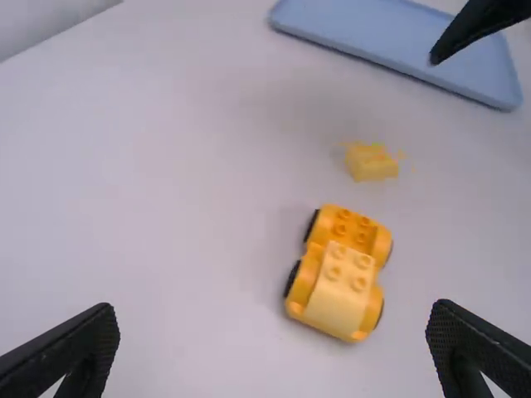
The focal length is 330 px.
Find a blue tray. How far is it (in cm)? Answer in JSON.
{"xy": [366, 41], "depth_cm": 48.5}
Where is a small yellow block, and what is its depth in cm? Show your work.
Pixel: (370, 161)
Endpoints: (344, 162), (398, 162)
Size in pixels = 398 − 344 = 54 px
True size ≈ 5.0 cm
Distance from the camera = focal length × true size / size in pixels = 330 × 5.0 / 54 = 30.6 cm
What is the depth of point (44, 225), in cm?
22.3
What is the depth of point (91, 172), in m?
0.258
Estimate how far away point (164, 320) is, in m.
0.200
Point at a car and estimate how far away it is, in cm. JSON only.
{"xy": [342, 274], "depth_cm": 19.6}
